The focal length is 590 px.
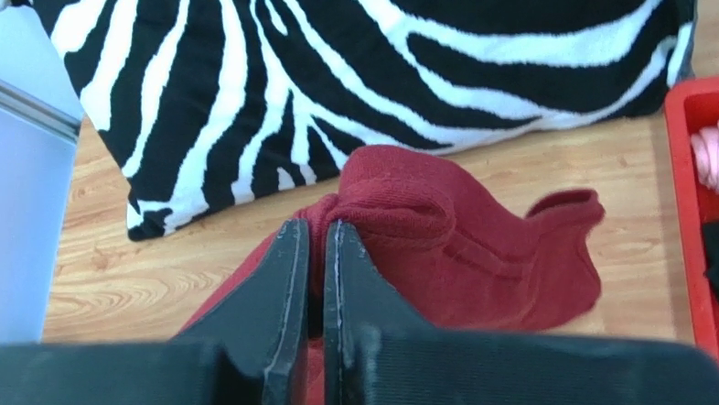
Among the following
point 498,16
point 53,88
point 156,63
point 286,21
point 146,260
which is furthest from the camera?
point 53,88

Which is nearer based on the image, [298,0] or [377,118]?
[298,0]

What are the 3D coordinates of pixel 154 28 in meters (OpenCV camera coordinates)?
(-0.209, -0.176, 0.574)

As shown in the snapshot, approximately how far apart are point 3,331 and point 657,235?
2.837 ft

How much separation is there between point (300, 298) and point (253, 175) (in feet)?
1.807

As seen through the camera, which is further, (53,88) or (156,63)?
(53,88)

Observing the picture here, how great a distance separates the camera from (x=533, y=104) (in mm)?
535

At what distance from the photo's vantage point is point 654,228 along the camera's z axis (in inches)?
21.52

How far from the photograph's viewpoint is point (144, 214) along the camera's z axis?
0.746 m

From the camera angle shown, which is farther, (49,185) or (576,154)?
(49,185)

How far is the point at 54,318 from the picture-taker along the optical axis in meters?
0.851

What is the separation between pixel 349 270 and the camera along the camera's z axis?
0.350ft

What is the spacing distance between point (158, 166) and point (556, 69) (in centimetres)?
42.9

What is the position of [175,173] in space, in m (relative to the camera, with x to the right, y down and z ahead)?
(-0.211, -0.033, 0.658)

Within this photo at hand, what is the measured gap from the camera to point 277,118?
582 mm

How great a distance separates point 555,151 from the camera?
60.6cm

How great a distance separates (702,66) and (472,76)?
23.3cm

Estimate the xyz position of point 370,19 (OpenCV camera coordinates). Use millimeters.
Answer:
(9, -158, 503)

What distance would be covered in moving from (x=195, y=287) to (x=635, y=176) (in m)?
0.520

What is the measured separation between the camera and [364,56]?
52.4 cm

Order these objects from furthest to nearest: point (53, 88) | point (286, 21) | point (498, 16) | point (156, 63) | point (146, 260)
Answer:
point (53, 88) → point (146, 260) → point (156, 63) → point (286, 21) → point (498, 16)

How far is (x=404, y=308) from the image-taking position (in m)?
0.091

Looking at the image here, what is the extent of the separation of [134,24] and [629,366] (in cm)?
62.9
